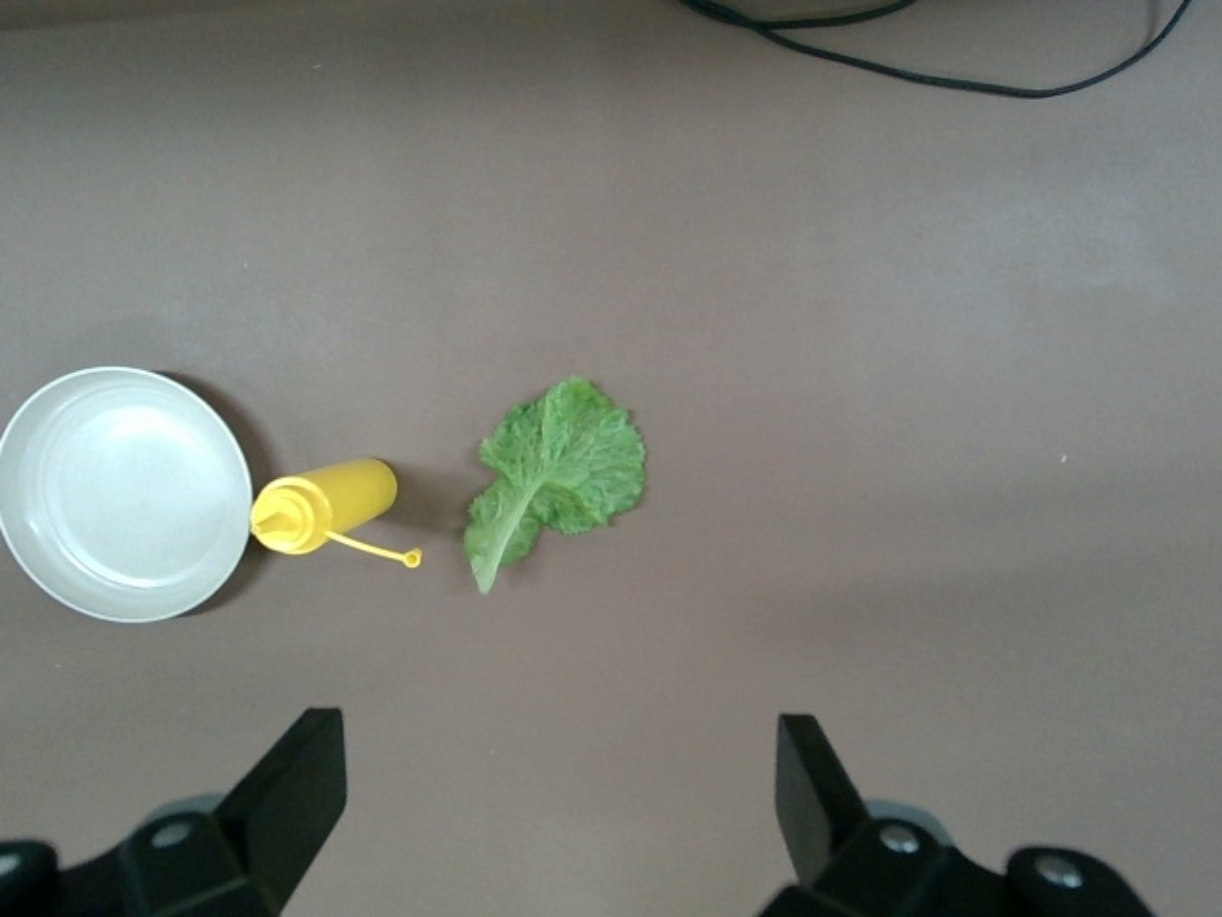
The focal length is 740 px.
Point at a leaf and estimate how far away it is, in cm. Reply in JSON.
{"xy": [566, 453], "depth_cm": 56.0}
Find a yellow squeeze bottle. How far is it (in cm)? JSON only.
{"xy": [302, 511], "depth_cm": 43.2}
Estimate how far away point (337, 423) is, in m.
0.577
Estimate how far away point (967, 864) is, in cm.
10.6
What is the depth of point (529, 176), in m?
0.555
